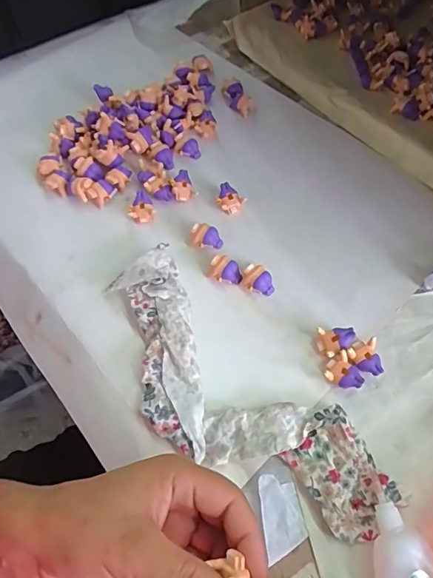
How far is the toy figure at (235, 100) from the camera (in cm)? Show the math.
Edge pixels: (225, 80), (248, 114)
Physical size ≈ 5.0 cm
Apparent size = sqrt((248 - 225)^2 + (114 - 80)^2) = 41 px
Focal length ≈ 420 px
Distance from the camera = focal length * physical size / apparent size = 420 * 5.0 / 41 = 51.2 cm
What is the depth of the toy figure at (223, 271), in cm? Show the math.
Edge pixels: (208, 274), (241, 274)
Physical size ≈ 3.1 cm
Apparent size = 241 - 208 = 33 px
Distance from the camera = focal length * physical size / apparent size = 420 * 3.1 / 33 = 39.5 cm
